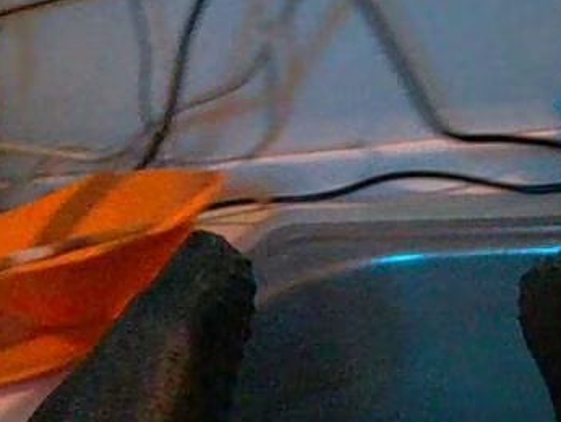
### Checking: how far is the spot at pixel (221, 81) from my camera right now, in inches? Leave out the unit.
20.4

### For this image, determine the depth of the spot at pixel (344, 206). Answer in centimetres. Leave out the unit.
48.5

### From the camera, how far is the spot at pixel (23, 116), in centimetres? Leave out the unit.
65.6

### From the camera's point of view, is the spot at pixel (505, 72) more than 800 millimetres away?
no

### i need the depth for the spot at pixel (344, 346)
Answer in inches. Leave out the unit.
16.0

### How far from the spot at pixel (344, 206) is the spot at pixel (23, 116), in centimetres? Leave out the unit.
35.2

